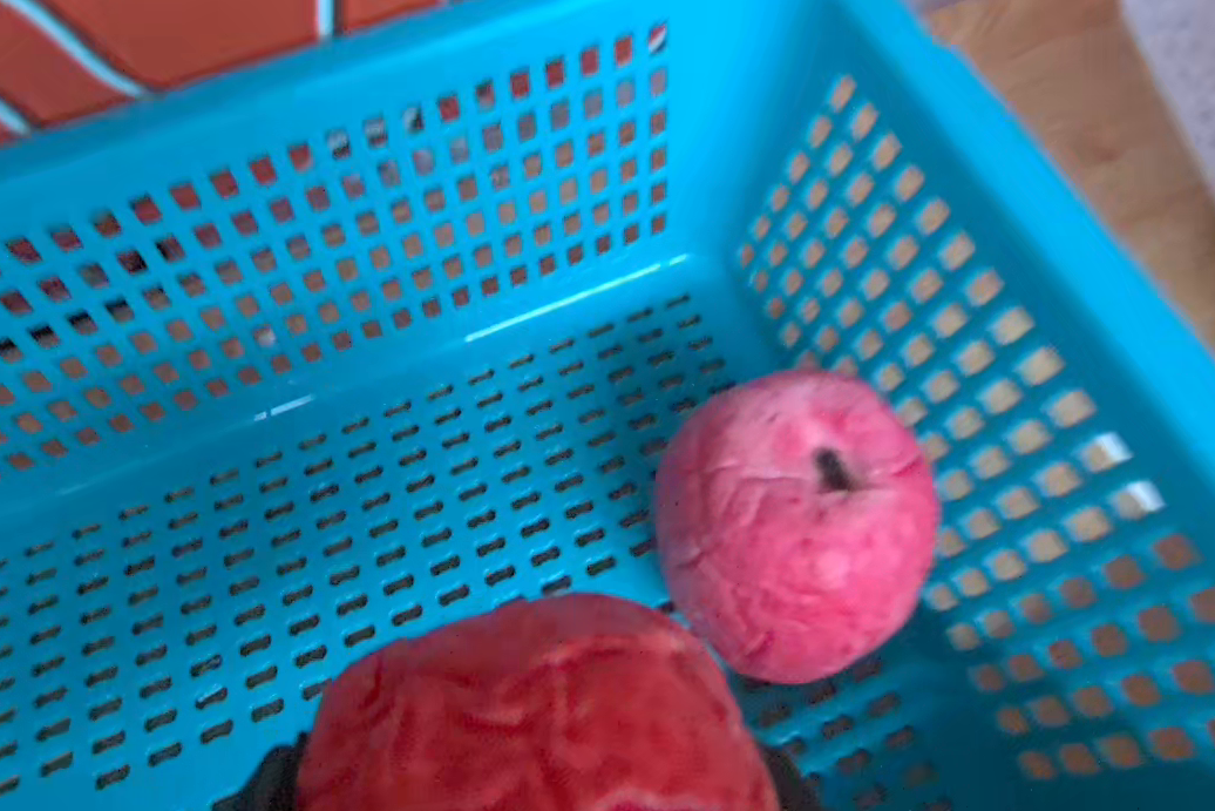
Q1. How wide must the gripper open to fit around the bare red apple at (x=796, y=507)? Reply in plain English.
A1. The bare red apple at (x=796, y=507) is roughly 6.7 centimetres across.

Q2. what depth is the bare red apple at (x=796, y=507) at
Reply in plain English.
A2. Along the camera's viewing axis, the bare red apple at (x=796, y=507) is 18.1 centimetres out.

